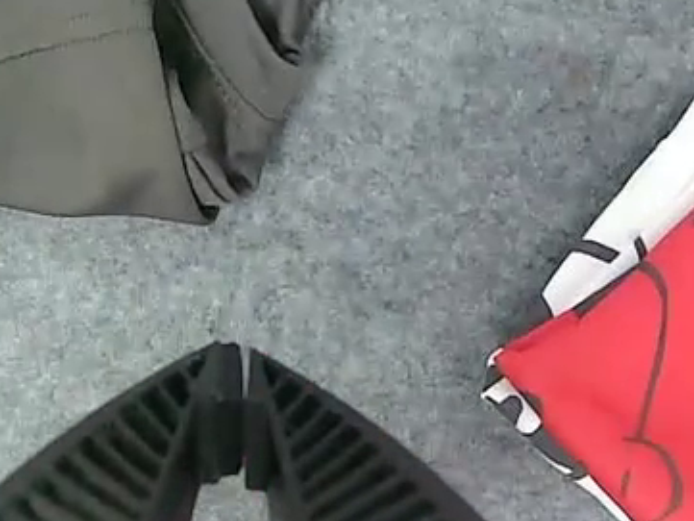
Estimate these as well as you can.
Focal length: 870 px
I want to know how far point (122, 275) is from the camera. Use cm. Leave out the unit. 26.4
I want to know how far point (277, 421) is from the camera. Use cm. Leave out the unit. 11.5
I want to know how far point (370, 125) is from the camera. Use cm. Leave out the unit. 26.9
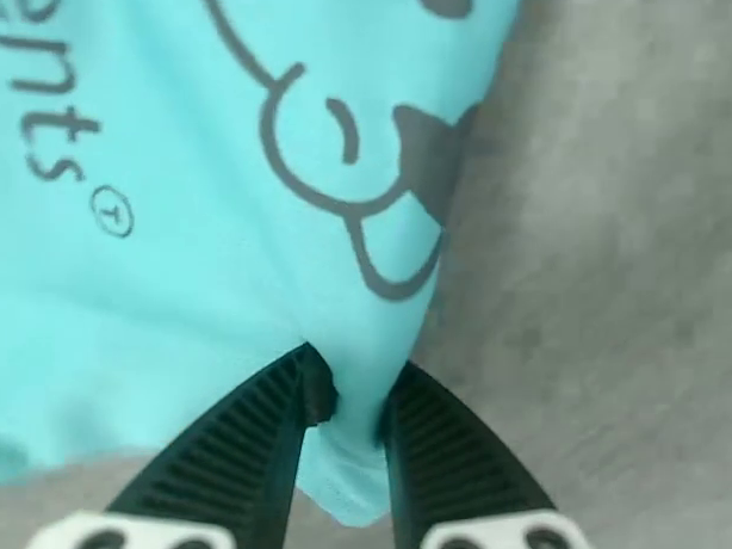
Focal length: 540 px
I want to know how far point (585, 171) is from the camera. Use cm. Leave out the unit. 14.7
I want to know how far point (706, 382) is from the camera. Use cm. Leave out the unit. 17.9
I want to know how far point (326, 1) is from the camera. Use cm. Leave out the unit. 11.3
